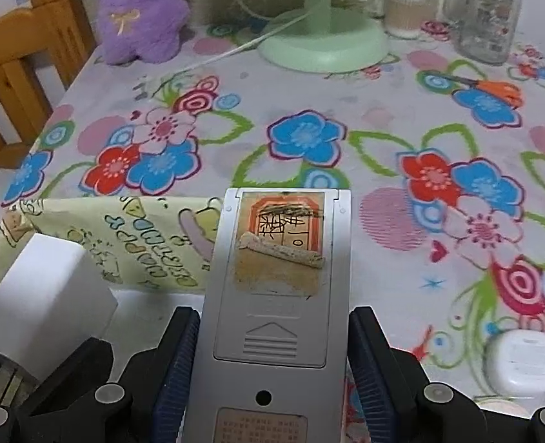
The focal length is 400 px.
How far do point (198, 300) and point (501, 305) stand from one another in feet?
0.70

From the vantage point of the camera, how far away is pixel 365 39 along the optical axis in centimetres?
45.4

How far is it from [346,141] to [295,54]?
0.16 m

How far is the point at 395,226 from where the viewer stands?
0.30m

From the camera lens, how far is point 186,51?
0.51 metres

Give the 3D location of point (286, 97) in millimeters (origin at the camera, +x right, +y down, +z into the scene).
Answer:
(15, -135, 416)

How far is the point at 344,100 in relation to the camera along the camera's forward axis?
0.41m

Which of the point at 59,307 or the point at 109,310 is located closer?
the point at 59,307

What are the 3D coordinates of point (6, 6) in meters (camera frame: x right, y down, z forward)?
(-0.453, -0.364, 0.490)

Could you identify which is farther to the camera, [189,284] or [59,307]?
[189,284]

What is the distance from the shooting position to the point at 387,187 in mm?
322

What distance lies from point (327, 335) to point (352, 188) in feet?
0.76

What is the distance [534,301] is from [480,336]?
0.182ft

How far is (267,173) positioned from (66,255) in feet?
0.79

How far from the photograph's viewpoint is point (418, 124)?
1.227 feet

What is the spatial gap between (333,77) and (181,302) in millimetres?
313

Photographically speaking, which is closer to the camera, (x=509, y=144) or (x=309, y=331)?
(x=309, y=331)

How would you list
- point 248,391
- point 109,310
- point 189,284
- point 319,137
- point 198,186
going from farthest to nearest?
point 319,137 → point 198,186 → point 189,284 → point 109,310 → point 248,391

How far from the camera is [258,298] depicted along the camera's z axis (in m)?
0.11

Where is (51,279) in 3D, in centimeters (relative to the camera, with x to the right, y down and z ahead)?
(-6.9, 1.8, 10.9)

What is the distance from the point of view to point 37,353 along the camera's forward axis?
97 millimetres

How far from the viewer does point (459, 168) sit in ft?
1.09

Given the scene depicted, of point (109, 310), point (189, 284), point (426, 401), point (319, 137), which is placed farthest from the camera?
point (319, 137)
